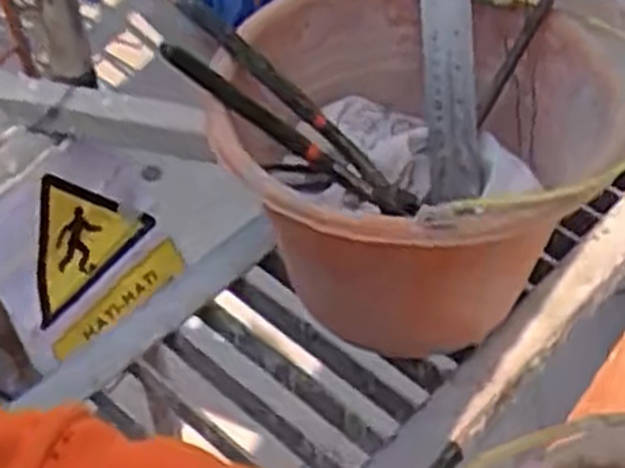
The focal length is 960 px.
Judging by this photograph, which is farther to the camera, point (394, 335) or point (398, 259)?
point (394, 335)

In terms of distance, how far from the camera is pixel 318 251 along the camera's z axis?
2.314 feet

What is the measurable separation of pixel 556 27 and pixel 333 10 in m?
0.197

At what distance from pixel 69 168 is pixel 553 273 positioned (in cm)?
57.0

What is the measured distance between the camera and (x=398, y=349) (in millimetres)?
749

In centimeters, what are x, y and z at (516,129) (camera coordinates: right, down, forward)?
(16.8, -8.6, 78.2)

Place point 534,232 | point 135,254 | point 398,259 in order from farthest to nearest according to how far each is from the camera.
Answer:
point 135,254, point 398,259, point 534,232

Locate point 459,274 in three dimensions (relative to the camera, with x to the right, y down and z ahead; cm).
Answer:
(9.9, 2.7, 63.8)

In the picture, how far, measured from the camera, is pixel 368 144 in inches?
27.99

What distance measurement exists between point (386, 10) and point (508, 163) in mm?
158

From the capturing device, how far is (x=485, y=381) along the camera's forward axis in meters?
0.692

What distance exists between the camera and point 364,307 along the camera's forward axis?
0.748 m

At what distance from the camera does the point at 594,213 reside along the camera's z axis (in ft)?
2.658

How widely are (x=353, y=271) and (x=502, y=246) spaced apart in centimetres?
15.3

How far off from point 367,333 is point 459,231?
0.218 metres

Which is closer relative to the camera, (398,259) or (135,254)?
(398,259)

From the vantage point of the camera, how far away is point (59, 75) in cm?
104.5

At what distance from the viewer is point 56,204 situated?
1.077 meters

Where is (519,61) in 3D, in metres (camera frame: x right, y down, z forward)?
(0.154, -0.128, 0.707)

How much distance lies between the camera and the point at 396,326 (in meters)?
0.733

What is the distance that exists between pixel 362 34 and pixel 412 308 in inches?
9.35

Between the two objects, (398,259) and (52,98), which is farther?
(52,98)

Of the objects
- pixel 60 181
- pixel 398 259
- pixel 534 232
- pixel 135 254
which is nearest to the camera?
pixel 534 232
